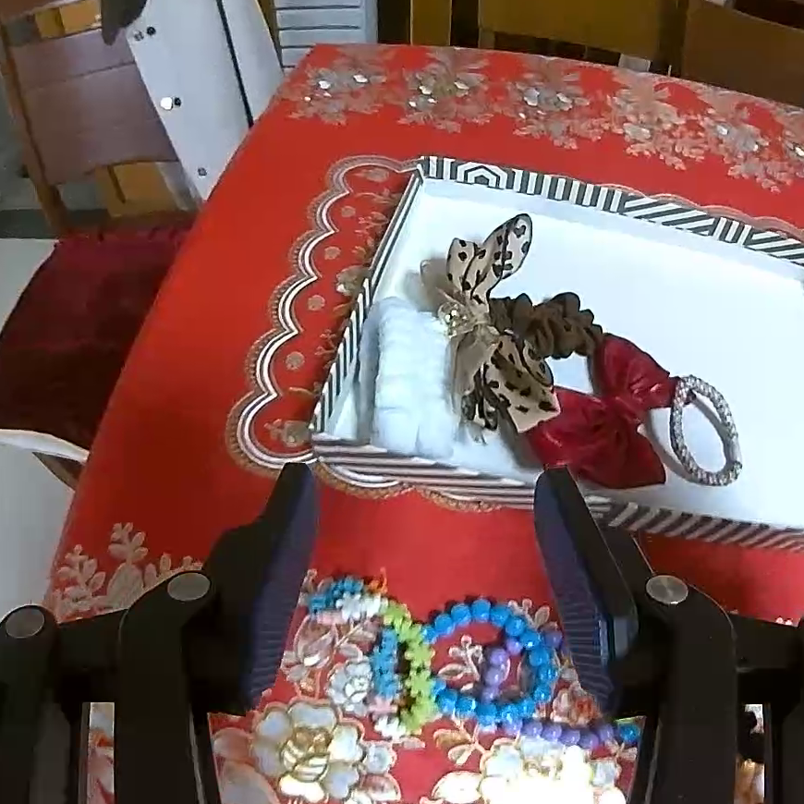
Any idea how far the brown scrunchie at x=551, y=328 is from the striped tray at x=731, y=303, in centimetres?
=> 14.9
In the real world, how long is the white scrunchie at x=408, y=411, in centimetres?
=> 7.8
